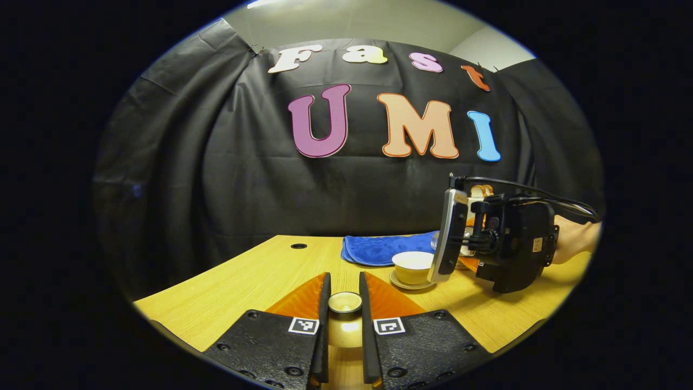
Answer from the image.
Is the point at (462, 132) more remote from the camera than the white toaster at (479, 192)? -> yes
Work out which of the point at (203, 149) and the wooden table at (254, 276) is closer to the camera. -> the wooden table at (254, 276)
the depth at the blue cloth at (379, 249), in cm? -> 40.4 centimeters
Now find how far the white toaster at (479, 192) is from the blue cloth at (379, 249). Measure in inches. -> 17.4 inches
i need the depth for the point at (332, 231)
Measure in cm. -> 63.6 centimeters
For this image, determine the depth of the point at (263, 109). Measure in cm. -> 60.1 centimeters
